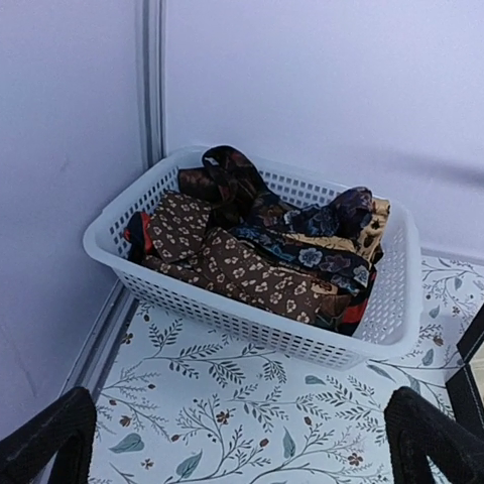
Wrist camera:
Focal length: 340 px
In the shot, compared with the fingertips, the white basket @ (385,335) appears higher.
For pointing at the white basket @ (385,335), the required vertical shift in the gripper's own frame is down.
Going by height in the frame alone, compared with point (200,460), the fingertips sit higher.
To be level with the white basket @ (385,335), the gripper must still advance 17.6cm.
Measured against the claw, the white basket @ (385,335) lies right.
